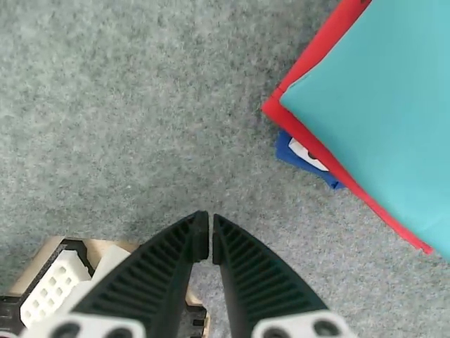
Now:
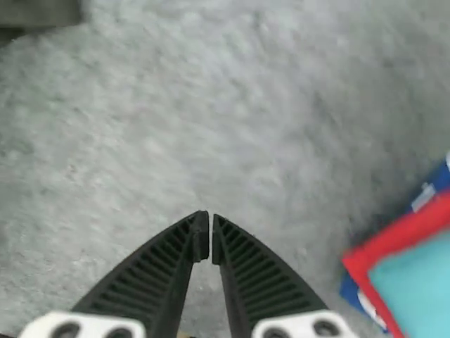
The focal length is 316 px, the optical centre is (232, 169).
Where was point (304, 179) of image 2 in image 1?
[205, 37]
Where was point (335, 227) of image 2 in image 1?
[255, 87]
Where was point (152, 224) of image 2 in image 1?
[54, 125]
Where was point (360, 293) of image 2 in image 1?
[290, 144]
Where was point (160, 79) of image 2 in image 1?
out of view
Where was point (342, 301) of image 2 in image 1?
[285, 170]
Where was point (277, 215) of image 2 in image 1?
[189, 87]
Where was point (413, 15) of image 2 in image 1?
out of view
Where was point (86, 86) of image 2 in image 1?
out of view
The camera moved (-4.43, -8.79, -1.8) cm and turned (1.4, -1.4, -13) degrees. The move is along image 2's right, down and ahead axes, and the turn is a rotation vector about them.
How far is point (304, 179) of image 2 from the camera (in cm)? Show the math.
In image 1: (205, 37)
Lens distortion: small
Corrected for the turn = (205, 37) rotated by (-1.4, 1.4, 13) degrees = (242, 44)
Shift in y = 44 − 179 = -135 px
Pixels from centre = 44 − 169 = -125 px
Depth = (focal length × move down − pixels from centre × move ahead) / shift = (316 × (-8.79) − (-125) × (-1.8)) / (-135) = (-2777.64 − 225) / (-135) = -3002.64 / (-135) = 22.2 cm
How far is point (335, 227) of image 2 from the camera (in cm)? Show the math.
In image 1: (255, 87)
Lens distortion: small
Corrected for the turn = (255, 87) rotated by (-1.4, 1.4, 13) degrees = (280, 103)
Shift in y = 103 − 227 = -124 px
Pixels from centre = 103 − 169 = -66 px
Depth = (focal length × move down − pixels from centre × move ahead) / shift = (316 × (-8.79) − (-66) × (-1.8)) / (-124) = (-2777.64 − 118.8) / (-124) = -2896.44 / (-124) = 23.4 cm
